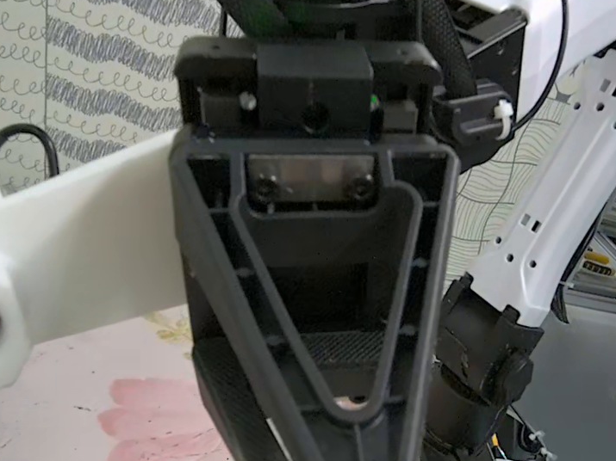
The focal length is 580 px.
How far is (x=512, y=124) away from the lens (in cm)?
26.2

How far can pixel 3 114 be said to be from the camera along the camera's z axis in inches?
27.53

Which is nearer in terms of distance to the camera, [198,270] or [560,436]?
[198,270]

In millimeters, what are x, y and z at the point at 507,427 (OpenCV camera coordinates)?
(202, 186, 549)

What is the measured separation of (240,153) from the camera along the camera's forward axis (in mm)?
131

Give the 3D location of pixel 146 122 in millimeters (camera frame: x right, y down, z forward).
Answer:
(-178, -110, 706)

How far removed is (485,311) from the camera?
17.31 inches

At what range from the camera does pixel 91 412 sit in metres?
0.466

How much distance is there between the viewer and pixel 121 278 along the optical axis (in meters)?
0.162

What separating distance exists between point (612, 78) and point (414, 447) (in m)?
0.391

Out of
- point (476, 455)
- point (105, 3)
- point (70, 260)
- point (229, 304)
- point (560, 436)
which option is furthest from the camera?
point (105, 3)

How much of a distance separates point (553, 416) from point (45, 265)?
1.890 feet

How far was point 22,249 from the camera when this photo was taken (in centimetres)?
14.9

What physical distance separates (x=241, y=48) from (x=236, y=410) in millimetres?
81

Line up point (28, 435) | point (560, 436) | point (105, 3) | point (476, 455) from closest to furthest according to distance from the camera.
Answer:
point (28, 435) → point (476, 455) → point (560, 436) → point (105, 3)

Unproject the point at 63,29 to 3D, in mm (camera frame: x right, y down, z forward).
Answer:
(-248, -190, 663)

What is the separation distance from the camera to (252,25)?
0.555 feet

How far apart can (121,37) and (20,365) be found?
568 millimetres

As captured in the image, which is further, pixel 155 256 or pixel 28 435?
pixel 28 435

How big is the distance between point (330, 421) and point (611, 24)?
0.300m

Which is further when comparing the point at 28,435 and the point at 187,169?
the point at 28,435

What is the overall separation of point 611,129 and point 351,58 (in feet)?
1.069

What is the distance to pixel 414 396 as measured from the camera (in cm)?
10.0
